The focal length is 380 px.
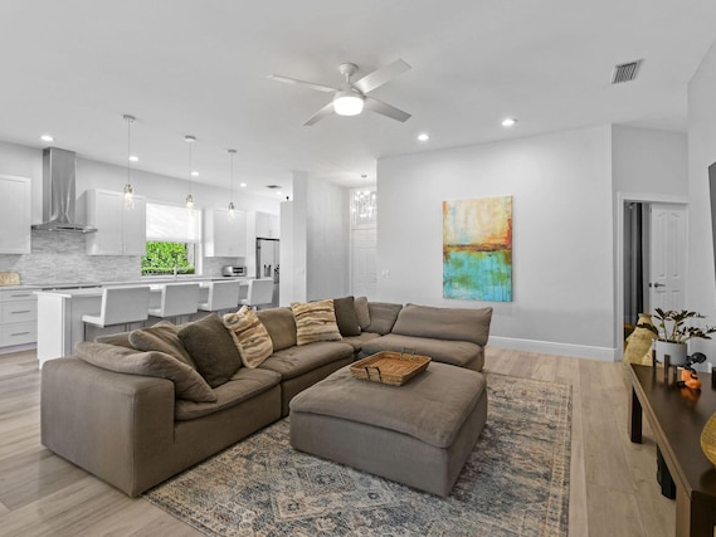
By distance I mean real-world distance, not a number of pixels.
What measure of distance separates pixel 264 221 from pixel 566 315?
659 centimetres

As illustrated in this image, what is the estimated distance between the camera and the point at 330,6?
2.49 m

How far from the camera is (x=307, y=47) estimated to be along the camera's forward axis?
2951 millimetres

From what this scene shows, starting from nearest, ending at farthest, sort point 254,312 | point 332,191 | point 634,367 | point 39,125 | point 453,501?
1. point 453,501
2. point 634,367
3. point 254,312
4. point 39,125
5. point 332,191

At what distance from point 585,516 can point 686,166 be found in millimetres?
4774

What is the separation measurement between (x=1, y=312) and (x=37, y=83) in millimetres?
3067

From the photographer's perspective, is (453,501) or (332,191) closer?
(453,501)

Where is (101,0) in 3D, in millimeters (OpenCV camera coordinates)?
(-1643, -1716, 2443)

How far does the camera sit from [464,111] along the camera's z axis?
4.17m

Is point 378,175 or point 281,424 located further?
point 378,175

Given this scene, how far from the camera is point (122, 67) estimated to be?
10.7 ft

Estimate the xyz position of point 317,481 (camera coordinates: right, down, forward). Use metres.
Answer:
(-0.22, 1.18, 2.11)

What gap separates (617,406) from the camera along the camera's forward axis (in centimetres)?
315

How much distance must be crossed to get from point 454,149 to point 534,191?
127 centimetres

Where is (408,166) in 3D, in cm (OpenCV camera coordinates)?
(78, -157, 586)

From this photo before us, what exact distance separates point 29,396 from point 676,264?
7529 mm

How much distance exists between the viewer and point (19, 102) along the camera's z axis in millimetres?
4029

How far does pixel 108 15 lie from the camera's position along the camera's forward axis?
2.59 m

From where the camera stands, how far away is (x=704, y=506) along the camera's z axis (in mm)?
1209

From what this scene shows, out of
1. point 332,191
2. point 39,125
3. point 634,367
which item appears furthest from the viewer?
point 332,191

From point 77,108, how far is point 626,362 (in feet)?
19.9

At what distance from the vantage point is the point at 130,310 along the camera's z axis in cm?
434
